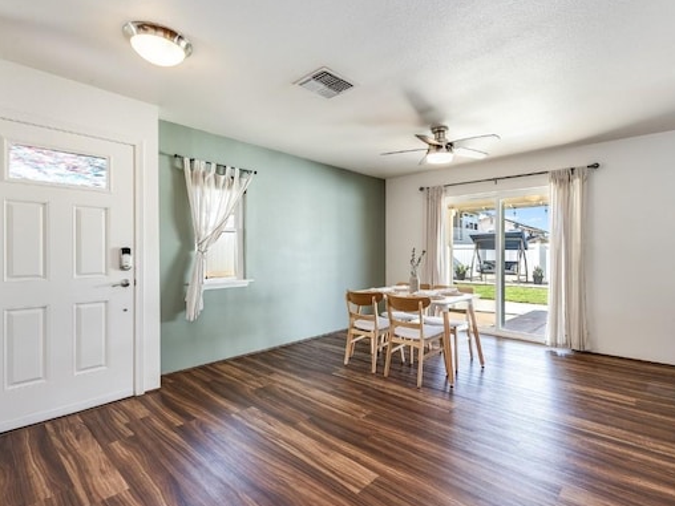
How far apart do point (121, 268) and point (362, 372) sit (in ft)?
7.90

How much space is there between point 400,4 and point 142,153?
98.1 inches

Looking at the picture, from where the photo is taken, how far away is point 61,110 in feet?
9.00

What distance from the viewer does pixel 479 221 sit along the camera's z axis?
520 centimetres

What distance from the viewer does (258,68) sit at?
250cm

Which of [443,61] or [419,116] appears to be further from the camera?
[419,116]

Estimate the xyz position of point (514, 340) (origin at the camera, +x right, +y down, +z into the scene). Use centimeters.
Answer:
(240, 118, 466)

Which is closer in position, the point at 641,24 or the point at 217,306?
the point at 641,24

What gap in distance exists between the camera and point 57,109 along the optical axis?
2.73 m

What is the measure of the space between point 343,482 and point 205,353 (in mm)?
2450

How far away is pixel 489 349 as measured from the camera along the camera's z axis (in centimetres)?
427

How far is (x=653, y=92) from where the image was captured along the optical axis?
2.70 m

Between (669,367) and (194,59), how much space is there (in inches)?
207

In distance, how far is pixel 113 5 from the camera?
1890 millimetres

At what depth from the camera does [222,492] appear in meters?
1.89

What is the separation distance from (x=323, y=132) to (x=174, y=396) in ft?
9.55

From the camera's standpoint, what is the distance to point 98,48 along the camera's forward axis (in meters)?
2.31

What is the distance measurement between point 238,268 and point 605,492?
12.2ft

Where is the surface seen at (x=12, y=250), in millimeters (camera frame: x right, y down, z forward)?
(-2251, -21, 2558)

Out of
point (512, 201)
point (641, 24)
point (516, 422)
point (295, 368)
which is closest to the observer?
point (641, 24)

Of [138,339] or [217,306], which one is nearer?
[138,339]

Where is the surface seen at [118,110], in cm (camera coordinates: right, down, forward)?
(-183, -120, 304)

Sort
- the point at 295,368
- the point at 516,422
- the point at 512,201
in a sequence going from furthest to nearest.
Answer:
the point at 512,201 → the point at 295,368 → the point at 516,422
